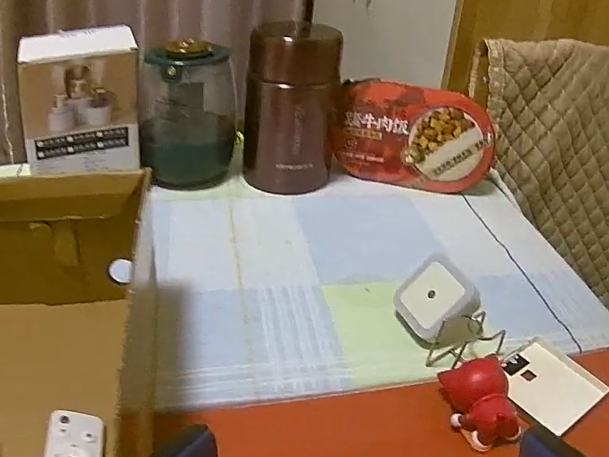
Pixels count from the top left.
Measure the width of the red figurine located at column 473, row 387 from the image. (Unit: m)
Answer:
0.040
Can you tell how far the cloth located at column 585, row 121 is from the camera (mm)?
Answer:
844
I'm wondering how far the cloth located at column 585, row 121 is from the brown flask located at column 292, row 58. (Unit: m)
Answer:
0.491
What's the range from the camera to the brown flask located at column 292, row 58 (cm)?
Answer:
59.9
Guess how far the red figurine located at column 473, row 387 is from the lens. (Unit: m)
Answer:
0.421
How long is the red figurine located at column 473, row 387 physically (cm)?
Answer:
6.7
